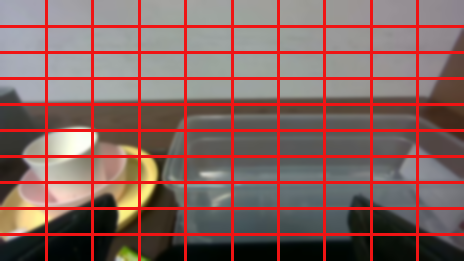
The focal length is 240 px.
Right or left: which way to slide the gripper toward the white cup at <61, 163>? Left
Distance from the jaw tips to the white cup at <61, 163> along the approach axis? 5.3 inches
